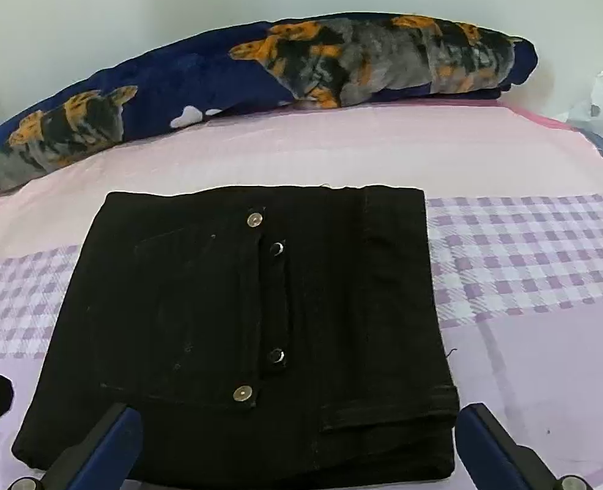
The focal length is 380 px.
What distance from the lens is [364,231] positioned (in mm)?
211

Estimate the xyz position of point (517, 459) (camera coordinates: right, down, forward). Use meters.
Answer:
(0.053, 0.049, 0.069)

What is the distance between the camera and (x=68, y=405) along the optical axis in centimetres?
18.3

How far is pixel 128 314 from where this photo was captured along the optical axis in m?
0.218

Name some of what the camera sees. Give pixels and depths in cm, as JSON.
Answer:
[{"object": "bed sheet", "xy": [577, 347], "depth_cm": 20.1}]

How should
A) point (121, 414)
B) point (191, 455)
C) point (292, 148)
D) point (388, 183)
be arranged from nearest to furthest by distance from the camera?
point (121, 414) → point (191, 455) → point (388, 183) → point (292, 148)

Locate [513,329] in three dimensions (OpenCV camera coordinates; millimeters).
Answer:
(142, 52, 218)

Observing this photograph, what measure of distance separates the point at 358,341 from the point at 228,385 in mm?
69

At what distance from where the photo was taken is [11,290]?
30.2 cm

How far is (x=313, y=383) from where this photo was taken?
170 mm

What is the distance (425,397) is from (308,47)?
0.450 m

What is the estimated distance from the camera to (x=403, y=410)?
14.4cm

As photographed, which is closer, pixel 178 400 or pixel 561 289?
pixel 178 400

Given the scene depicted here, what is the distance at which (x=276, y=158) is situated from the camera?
1.360 feet

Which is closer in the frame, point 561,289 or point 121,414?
point 121,414

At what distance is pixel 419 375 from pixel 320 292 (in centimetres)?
7.0

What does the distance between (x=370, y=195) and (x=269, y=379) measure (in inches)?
4.73

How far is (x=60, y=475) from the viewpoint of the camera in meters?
0.061
